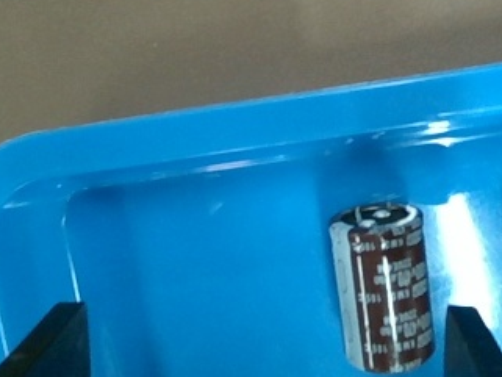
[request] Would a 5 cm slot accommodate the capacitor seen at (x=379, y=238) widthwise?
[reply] Yes.
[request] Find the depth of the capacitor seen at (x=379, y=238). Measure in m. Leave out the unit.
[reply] 0.179
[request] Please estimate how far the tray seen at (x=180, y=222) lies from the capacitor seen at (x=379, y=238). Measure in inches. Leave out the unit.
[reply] 2.9
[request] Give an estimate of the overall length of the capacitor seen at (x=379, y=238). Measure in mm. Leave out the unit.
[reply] 52
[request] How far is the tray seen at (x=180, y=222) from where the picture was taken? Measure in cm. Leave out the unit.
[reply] 21.2
